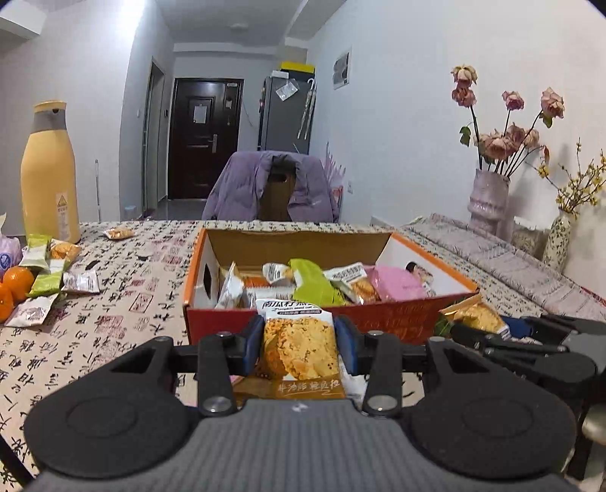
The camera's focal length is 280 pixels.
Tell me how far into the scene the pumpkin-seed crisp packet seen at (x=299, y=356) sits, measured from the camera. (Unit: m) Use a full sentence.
In camera coordinates, the pumpkin-seed crisp packet seen at (x=299, y=356) has a depth of 0.12 m.
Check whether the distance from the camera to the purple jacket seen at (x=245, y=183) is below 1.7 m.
Yes.
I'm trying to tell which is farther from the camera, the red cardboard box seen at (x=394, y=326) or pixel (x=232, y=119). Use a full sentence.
Of the red cardboard box seen at (x=394, y=326) and pixel (x=232, y=119), the camera is farther from pixel (x=232, y=119).
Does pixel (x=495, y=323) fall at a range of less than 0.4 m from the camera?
Yes.
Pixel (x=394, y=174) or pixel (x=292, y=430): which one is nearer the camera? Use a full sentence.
Comparing pixel (x=394, y=174) and pixel (x=292, y=430), the smaller distance from the camera belongs to pixel (x=292, y=430).
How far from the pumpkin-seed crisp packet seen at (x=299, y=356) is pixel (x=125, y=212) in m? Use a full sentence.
Pixel (x=125, y=212) and the pumpkin-seed crisp packet seen at (x=299, y=356) are 3.02 m apart.
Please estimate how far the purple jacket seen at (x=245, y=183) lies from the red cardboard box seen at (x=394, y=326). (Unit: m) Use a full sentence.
Measured point to point, the purple jacket seen at (x=245, y=183) and the red cardboard box seen at (x=394, y=326) are 1.09 m apart.
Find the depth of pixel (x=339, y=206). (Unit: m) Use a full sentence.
Relative to the camera, pixel (x=339, y=206) sits at a depth of 2.26 m.
